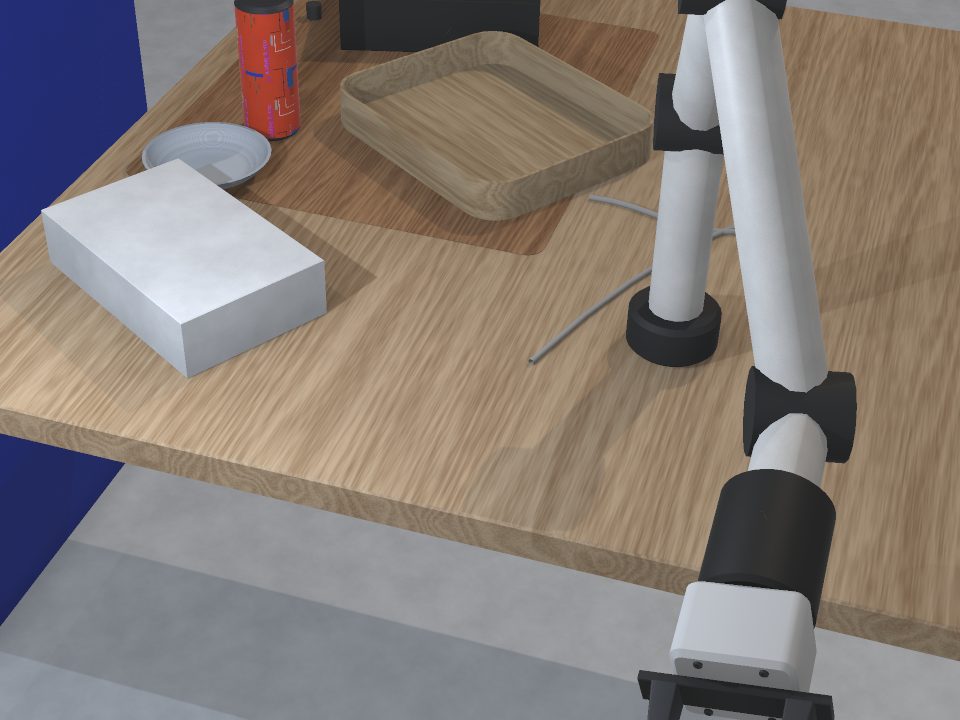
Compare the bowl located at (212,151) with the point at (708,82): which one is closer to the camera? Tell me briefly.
It looks like the point at (708,82) is nearer.
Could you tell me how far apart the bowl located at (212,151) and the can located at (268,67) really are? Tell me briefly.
The distance is about 0.09 meters.
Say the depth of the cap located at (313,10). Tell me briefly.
The camera is 1.63 meters from the cap located at (313,10).
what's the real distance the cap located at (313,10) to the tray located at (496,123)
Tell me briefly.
Roughly 0.30 meters.
